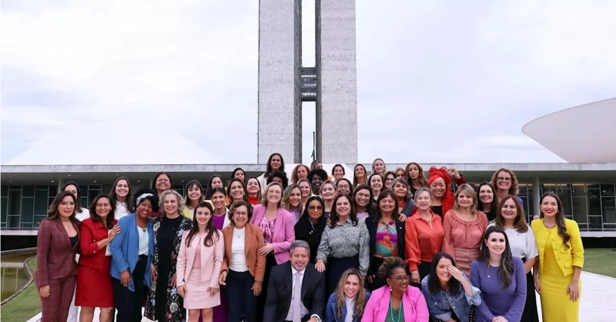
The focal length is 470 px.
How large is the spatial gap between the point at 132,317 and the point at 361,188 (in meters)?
2.58

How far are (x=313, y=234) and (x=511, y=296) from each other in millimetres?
1862

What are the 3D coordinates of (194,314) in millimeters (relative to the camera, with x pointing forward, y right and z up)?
(4438, -1065, -1432)

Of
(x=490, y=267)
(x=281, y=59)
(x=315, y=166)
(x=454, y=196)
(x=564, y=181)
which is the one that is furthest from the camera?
(x=281, y=59)

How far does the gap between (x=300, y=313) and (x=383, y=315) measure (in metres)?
0.83

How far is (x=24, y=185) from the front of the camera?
23.5 metres

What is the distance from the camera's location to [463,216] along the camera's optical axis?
14.8ft

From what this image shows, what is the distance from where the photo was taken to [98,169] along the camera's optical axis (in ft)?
60.2

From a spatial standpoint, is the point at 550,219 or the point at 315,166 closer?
the point at 550,219

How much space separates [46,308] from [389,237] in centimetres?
327

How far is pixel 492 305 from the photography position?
4125mm

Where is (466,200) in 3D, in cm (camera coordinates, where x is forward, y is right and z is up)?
(447, 149, -37)

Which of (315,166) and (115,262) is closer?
(115,262)

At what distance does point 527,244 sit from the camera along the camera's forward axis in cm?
439

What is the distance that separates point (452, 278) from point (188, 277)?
2389 millimetres

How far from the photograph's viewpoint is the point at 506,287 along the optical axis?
4035 millimetres

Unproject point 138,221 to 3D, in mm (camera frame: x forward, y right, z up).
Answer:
(4812, -1721, -610)

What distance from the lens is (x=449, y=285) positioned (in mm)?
4062

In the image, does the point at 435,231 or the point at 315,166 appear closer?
the point at 435,231

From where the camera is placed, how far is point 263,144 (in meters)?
31.1

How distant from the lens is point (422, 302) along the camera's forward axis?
405cm

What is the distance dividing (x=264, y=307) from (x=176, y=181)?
61.3 feet

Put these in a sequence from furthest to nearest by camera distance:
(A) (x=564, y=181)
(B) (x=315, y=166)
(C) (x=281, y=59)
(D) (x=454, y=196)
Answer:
(C) (x=281, y=59) > (A) (x=564, y=181) > (B) (x=315, y=166) > (D) (x=454, y=196)
